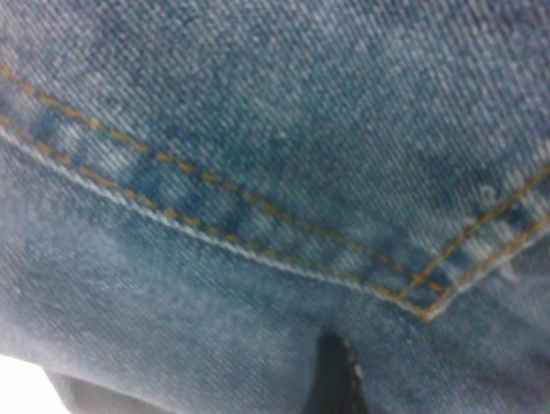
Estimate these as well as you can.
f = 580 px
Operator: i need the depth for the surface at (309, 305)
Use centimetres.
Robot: It's roughly 12 cm from the lens.
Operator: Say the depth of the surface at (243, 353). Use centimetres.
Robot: 12 cm from the camera.
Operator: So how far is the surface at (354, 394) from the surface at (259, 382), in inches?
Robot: I'd say 1 in.
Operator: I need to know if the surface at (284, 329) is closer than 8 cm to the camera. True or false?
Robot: false
